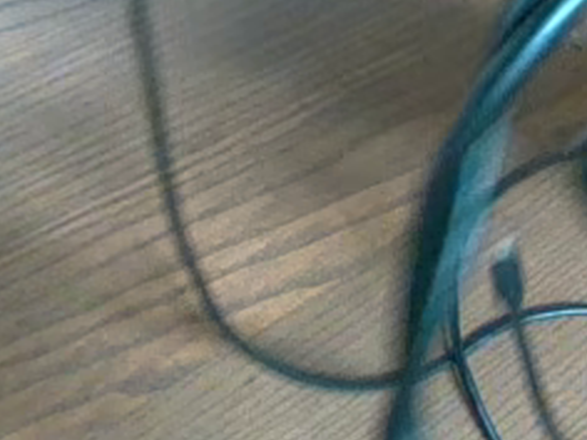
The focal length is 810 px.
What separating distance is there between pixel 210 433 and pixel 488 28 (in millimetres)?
274

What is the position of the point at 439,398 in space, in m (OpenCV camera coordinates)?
(0.064, 0.079, 0.353)

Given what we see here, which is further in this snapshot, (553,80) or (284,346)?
(553,80)

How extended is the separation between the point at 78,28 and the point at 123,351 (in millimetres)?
173

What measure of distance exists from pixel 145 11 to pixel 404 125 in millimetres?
146

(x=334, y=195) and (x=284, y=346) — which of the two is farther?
(x=334, y=195)

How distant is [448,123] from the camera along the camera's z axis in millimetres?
424

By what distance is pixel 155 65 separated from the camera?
1.346ft

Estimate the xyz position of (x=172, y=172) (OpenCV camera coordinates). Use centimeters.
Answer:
(-5.7, -2.2, 38.3)

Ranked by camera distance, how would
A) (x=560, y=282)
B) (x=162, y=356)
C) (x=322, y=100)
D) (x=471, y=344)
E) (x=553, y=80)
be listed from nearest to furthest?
(x=162, y=356)
(x=471, y=344)
(x=560, y=282)
(x=322, y=100)
(x=553, y=80)

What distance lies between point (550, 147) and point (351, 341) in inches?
6.21

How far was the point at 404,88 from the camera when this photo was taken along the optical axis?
1.413ft

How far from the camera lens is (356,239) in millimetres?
383

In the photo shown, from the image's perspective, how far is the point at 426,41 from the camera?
0.45 metres

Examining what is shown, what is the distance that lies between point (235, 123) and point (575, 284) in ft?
0.60

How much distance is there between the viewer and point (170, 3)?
1.413ft

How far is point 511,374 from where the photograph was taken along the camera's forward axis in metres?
0.36

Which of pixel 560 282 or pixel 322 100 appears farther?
pixel 322 100

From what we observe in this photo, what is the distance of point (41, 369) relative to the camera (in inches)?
12.93

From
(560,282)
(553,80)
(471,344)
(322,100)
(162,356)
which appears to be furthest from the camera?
(553,80)

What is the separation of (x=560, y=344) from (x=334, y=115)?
156mm

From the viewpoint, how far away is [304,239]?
37.8cm

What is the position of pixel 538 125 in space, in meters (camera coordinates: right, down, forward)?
(0.128, -0.049, 0.434)
